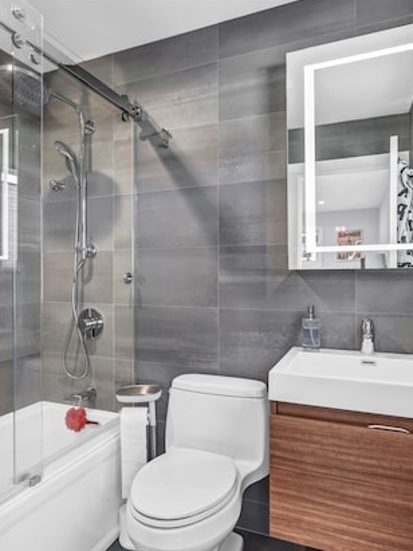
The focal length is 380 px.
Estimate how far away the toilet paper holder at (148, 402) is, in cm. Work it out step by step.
Opposite edges: (155, 384), (148, 458)
True size: about 36.4 cm
Apparent size = sqrt((155 - 148)^2 + (458 - 384)^2) = 74 px
Depth = focal length * true size / apparent size = 380 * 36.4 / 74 = 186.9 cm
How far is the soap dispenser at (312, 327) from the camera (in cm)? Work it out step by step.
Opposite edges: (308, 305), (311, 349)
True size: about 19.3 cm
Apparent size = sqrt((311 - 308)^2 + (349 - 305)^2) = 44 px
Depth = focal length * true size / apparent size = 380 * 19.3 / 44 = 166.7 cm
